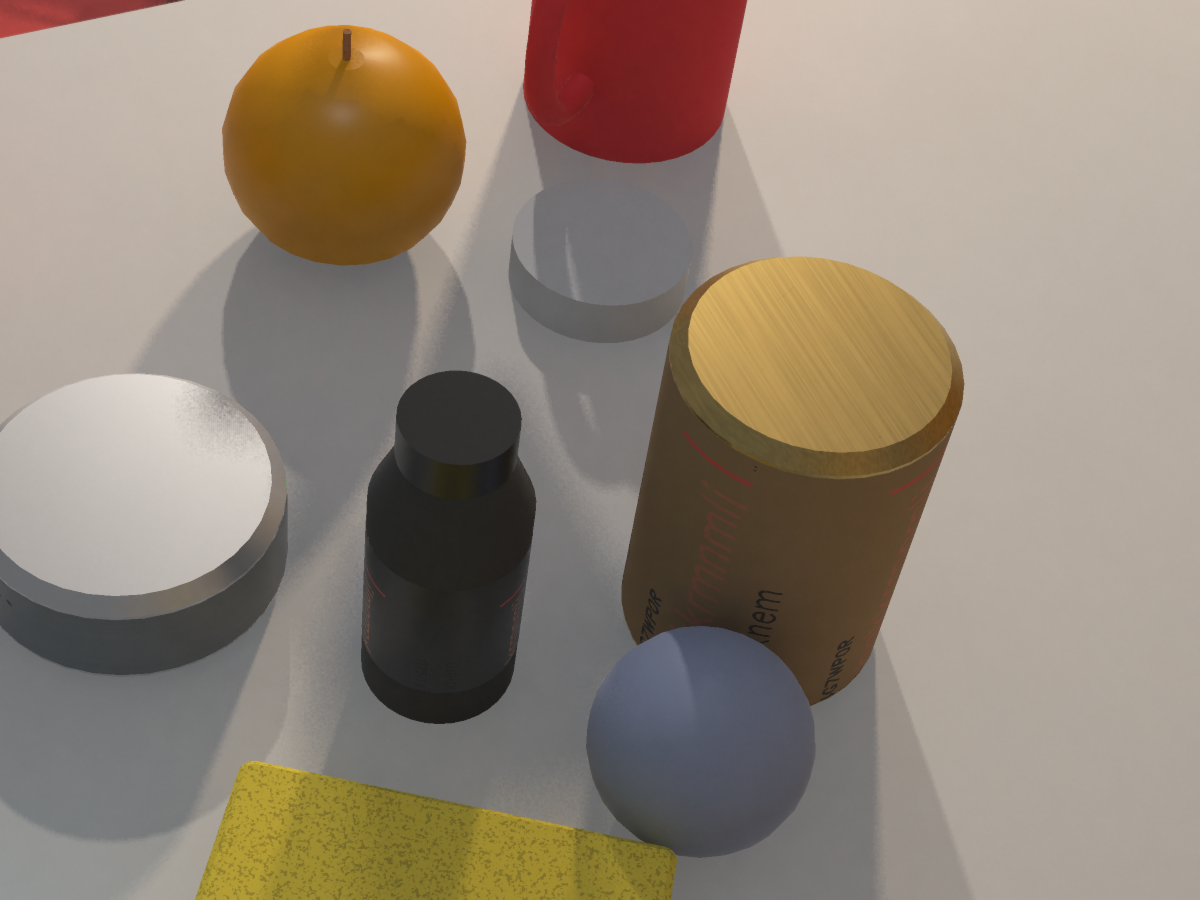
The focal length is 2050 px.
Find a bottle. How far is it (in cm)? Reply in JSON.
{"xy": [447, 551], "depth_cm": 49.9}
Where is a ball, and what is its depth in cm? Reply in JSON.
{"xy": [701, 741], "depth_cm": 49.6}
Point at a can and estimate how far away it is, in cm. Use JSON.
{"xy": [137, 524], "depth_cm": 54.2}
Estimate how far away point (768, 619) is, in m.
0.53
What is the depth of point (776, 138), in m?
0.73
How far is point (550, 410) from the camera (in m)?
0.63
